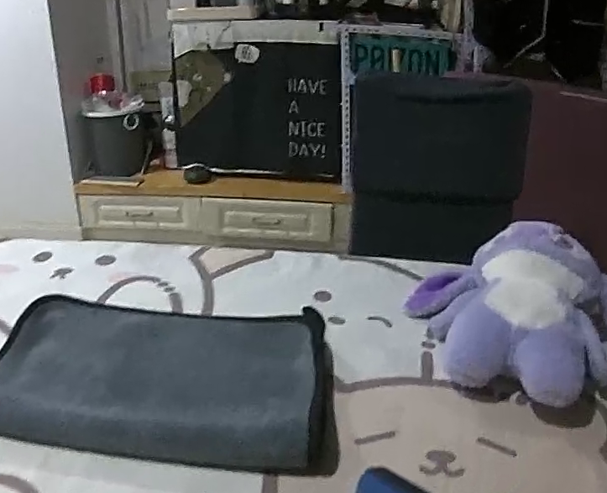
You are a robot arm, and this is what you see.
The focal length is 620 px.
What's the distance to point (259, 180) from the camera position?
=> 2.33 meters.
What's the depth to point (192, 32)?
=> 2.12 meters.
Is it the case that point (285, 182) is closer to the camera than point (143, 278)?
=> No.
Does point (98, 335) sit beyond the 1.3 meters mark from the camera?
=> No.
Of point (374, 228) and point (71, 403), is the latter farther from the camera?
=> No.
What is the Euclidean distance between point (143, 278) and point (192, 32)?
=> 1.67 meters.
